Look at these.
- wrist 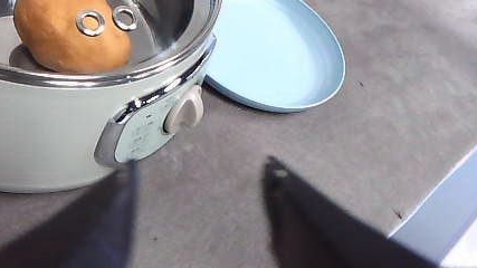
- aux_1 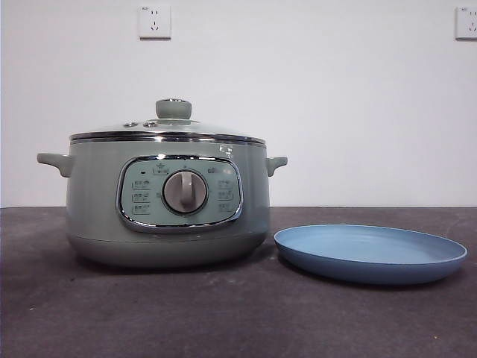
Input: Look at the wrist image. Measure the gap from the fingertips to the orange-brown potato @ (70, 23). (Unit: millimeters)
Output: From the fingertips, the distance to the orange-brown potato @ (70, 23) comes to 233 mm.
